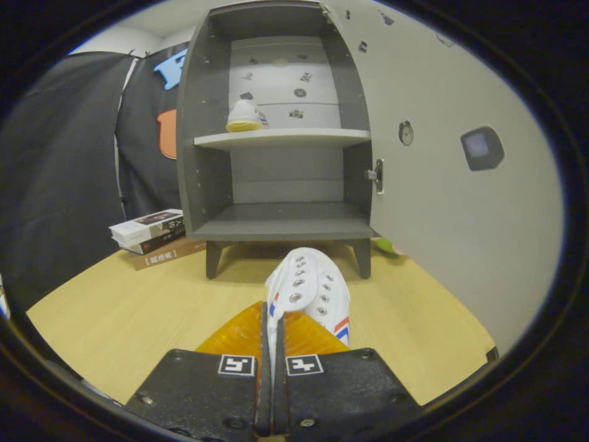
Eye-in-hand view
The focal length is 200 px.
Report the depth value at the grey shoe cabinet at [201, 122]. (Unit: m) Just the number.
0.354
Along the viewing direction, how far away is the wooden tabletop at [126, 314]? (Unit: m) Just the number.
0.212
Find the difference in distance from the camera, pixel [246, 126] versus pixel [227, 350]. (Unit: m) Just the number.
0.239
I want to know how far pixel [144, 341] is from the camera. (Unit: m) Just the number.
0.168
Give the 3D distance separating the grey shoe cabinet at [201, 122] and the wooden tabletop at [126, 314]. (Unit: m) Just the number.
0.460
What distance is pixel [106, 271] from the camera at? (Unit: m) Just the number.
0.340
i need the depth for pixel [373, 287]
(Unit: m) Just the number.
0.339
